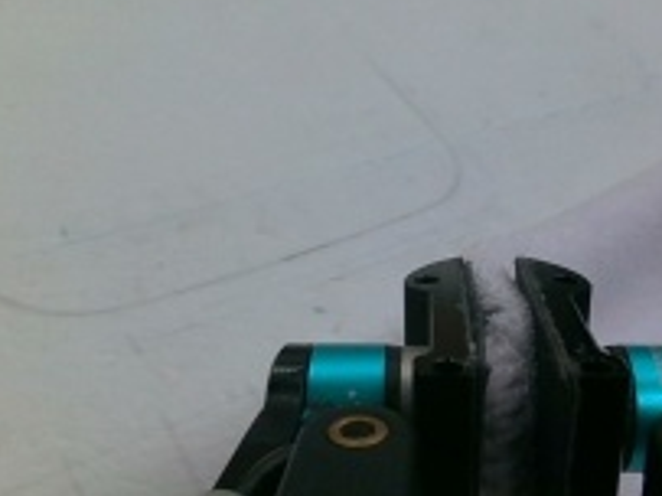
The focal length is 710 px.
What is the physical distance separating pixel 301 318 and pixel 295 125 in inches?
3.10

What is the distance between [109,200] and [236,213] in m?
0.032

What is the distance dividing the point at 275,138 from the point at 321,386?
150 mm

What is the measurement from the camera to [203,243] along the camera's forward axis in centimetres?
18.9

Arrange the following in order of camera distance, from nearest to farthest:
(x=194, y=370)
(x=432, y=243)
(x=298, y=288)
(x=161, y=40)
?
(x=194, y=370)
(x=298, y=288)
(x=432, y=243)
(x=161, y=40)

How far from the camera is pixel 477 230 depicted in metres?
0.211

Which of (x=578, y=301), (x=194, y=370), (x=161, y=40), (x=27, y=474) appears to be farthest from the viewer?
(x=161, y=40)

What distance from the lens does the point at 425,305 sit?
0.097m

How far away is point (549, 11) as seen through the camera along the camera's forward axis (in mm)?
329

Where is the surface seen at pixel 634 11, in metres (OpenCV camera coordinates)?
(0.155, -0.121, 0.350)

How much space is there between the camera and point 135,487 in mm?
141

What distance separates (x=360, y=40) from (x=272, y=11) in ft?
0.115

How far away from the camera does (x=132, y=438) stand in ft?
0.485

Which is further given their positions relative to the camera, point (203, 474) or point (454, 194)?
point (454, 194)

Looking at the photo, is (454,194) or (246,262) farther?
(454,194)

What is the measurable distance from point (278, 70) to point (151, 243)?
0.304 ft

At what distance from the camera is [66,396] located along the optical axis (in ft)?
0.500

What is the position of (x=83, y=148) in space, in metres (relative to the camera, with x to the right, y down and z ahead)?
(-0.067, -0.027, 0.207)

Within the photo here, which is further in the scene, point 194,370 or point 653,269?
point 653,269

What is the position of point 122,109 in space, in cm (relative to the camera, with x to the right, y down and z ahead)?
(-6.1, -4.1, 22.1)

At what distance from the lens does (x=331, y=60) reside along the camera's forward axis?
0.262 meters

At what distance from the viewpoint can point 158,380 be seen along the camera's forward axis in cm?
15.8

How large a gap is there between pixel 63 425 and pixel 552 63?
0.236m
